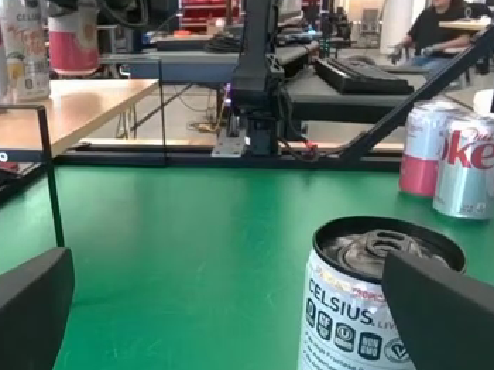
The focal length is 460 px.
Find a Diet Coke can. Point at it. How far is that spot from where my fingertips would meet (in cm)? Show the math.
Where the fingertips would meet: pixel (231, 268), depth ≈ 11.0 cm
Diet Coke can: pixel (474, 150), depth ≈ 51.7 cm
Ahead = object depth − fingertip depth = 51.7 − 11.0 = 40.7 cm
Right of the fingertips ≈ 31.6 cm
Down from the fingertips ≈ -6.3 cm
Total distance = √(ahead² + right² + down²) = √(40.7² + 31.6² + (-6.3)²) = 51.9 cm
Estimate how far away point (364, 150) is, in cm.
70.1
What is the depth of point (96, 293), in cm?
42.6
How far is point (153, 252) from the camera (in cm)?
49.4
